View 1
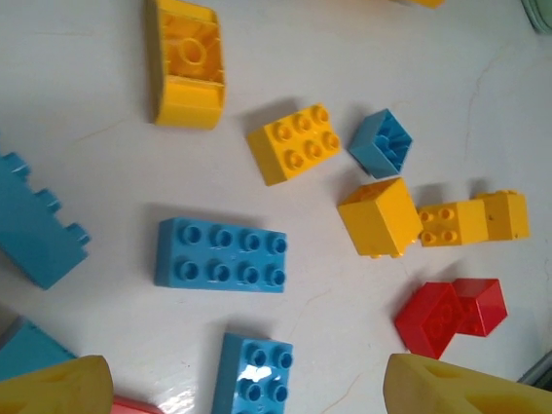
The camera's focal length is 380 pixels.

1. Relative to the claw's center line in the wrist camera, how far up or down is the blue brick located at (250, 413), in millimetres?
85 down
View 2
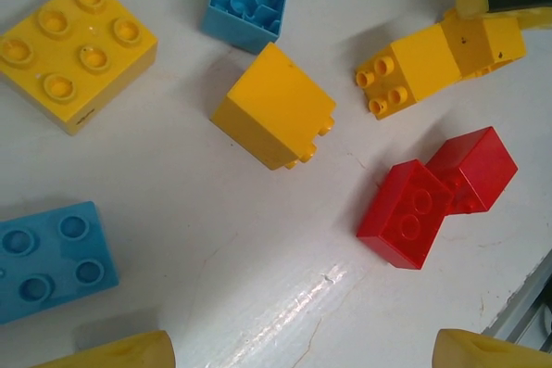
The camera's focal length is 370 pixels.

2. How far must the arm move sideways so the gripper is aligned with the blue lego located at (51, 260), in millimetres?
83 left
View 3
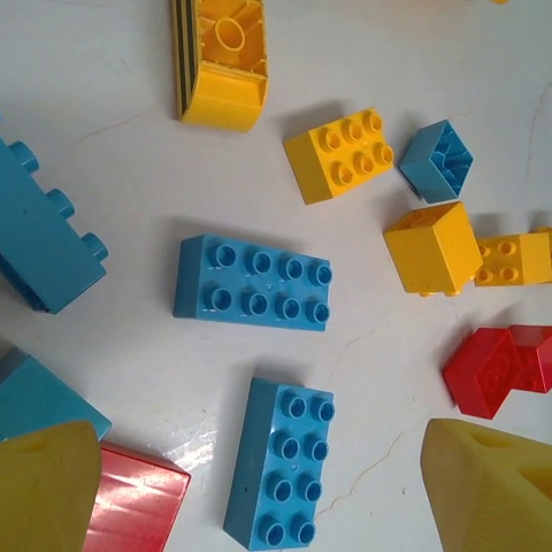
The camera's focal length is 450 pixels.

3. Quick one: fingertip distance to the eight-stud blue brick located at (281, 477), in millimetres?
95
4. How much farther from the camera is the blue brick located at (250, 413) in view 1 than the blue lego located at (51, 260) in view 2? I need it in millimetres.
63
